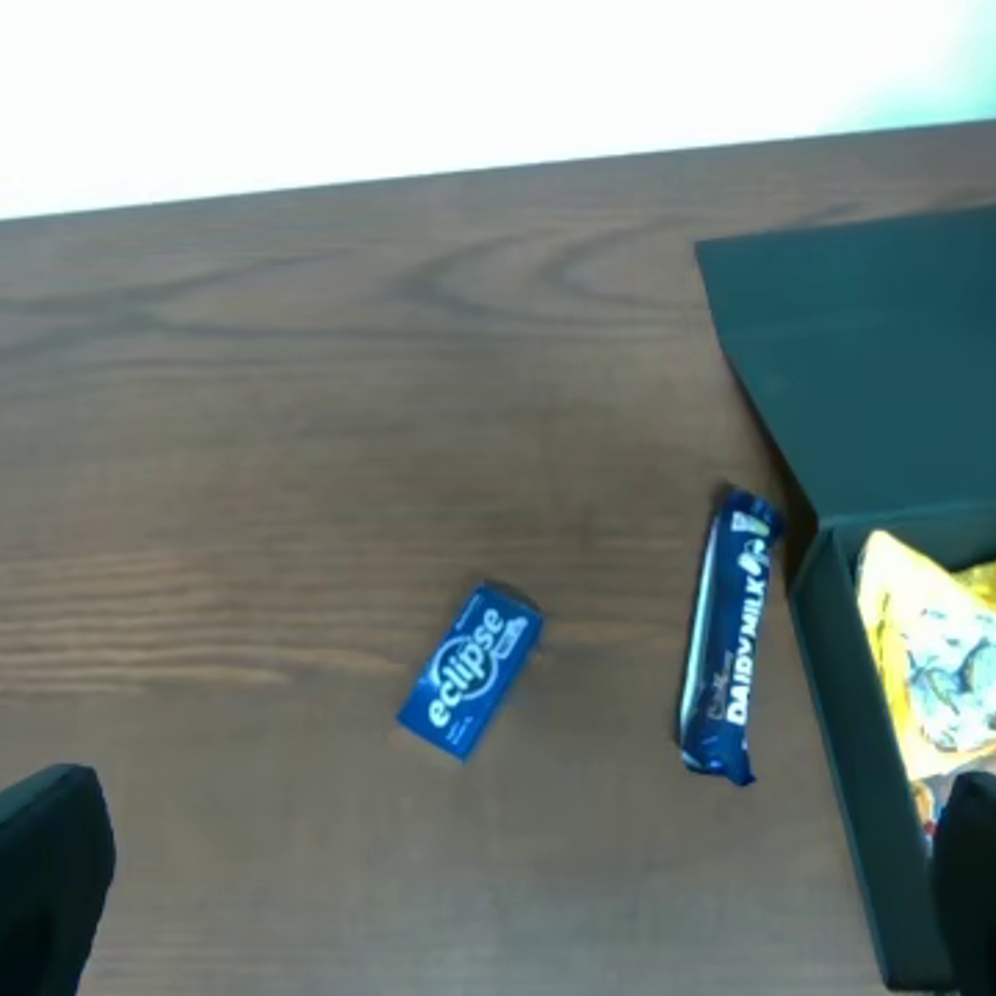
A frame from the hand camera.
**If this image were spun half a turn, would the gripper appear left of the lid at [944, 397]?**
no

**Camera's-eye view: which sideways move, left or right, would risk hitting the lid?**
right

